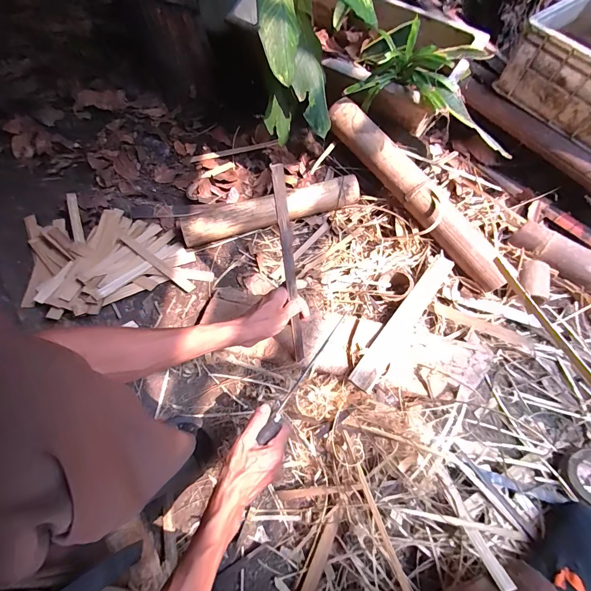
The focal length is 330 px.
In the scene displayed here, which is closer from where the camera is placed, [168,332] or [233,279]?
[168,332]

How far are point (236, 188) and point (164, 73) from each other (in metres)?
0.566

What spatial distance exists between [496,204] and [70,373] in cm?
95.1

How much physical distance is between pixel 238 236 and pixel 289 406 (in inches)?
16.69

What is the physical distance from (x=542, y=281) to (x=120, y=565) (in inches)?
33.28

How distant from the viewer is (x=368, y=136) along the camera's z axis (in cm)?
75.2

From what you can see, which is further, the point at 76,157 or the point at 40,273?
the point at 76,157

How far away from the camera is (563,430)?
61.0cm

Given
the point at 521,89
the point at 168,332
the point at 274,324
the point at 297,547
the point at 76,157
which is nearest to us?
the point at 168,332

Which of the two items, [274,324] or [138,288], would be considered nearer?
[274,324]

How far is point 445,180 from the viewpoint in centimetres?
88.6

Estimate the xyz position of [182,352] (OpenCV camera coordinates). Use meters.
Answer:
(-0.151, 0.076, 0.437)

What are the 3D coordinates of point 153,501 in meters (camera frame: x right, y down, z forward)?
(-0.241, 0.349, 0.562)

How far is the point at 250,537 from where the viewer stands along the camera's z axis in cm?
55.7

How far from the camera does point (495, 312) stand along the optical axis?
2.310ft

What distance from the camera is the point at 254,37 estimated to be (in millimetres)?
876

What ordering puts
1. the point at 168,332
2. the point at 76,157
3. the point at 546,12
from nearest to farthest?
the point at 168,332, the point at 546,12, the point at 76,157

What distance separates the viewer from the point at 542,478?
58.1cm

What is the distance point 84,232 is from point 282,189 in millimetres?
660

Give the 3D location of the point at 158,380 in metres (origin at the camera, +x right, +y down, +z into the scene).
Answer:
(-0.278, 0.171, 0.664)

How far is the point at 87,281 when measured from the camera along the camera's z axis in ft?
2.293

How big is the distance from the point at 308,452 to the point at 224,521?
223mm

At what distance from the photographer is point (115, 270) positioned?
2.363ft
